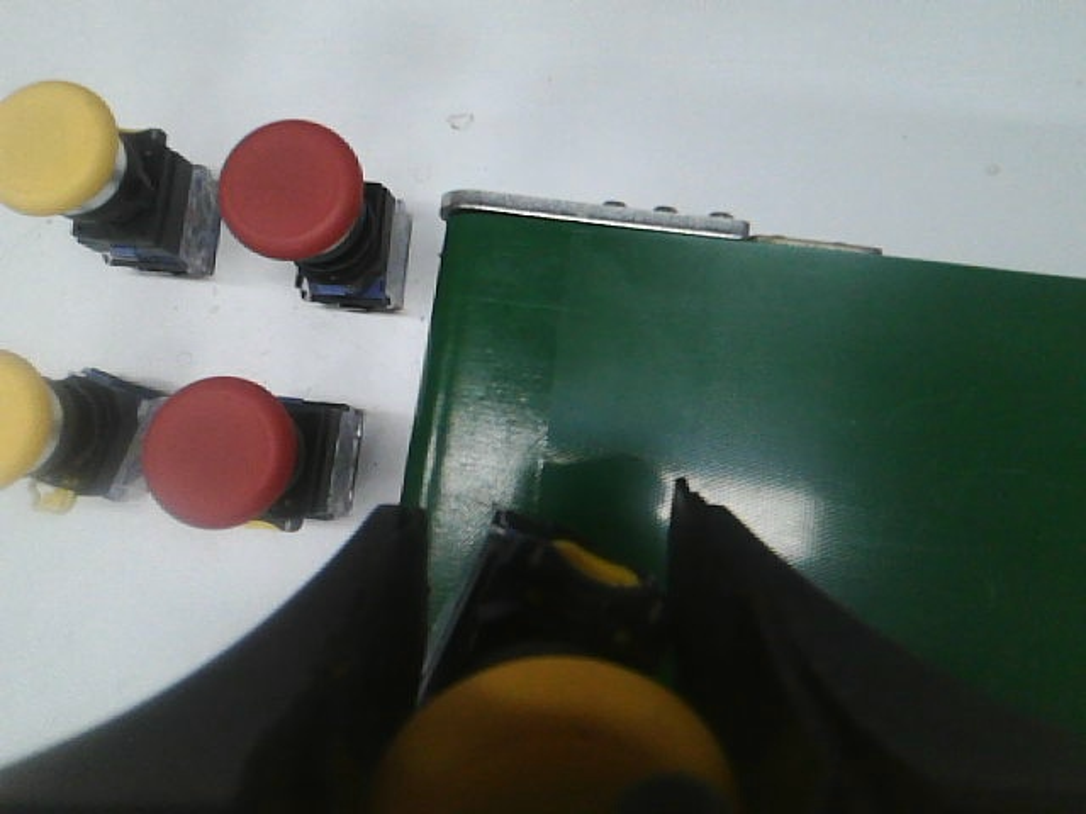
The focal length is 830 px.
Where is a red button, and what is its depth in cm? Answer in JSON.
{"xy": [292, 177], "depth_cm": 21.7}
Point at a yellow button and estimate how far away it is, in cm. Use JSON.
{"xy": [58, 128], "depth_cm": 22.2}
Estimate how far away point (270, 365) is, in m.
0.29
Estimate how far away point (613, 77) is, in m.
0.29
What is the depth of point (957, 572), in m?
0.20
